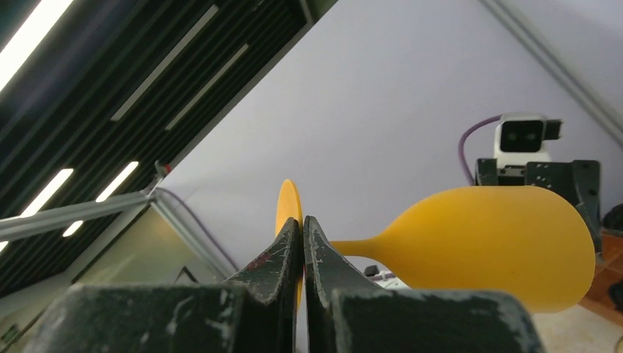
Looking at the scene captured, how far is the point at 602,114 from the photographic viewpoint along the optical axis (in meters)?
0.744

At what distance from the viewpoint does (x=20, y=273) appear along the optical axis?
3.268 metres

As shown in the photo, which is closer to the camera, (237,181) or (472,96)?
(472,96)

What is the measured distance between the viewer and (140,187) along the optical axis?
11.982 ft

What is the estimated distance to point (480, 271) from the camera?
0.531ft

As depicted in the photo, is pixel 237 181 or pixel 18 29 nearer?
pixel 237 181

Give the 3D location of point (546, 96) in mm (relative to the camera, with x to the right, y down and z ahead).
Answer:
(577, -201, 772)

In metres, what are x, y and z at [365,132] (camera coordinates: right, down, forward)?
(0.143, -0.122, 0.847)

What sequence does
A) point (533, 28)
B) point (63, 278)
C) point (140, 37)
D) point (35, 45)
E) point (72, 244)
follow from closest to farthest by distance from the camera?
1. point (533, 28)
2. point (35, 45)
3. point (140, 37)
4. point (72, 244)
5. point (63, 278)

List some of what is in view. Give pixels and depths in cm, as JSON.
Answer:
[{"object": "bowl", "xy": [492, 246], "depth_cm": 16.4}]

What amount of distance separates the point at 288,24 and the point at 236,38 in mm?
671

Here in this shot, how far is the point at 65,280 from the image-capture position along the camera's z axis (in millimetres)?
3882

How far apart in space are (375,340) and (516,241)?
0.168 meters

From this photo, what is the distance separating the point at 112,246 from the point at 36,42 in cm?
308.1

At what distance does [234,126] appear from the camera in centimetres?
90.4

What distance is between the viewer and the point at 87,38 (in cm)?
169.9

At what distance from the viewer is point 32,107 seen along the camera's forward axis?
1799 mm

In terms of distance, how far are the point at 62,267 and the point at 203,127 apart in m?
2.462
